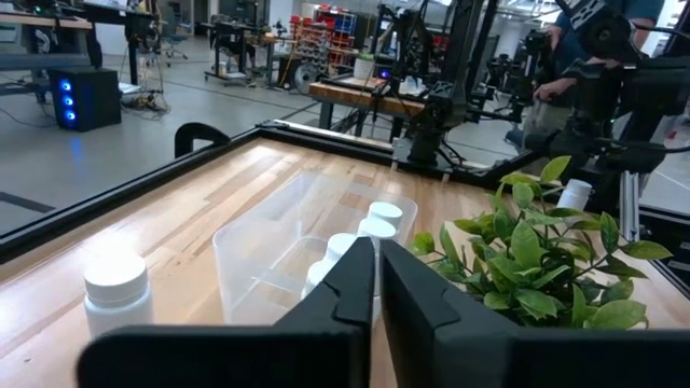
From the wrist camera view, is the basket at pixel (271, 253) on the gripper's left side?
yes
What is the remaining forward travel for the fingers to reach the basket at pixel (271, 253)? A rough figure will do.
around 9 inches
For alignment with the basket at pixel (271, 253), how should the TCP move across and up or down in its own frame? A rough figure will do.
left 4 inches; down 5 inches
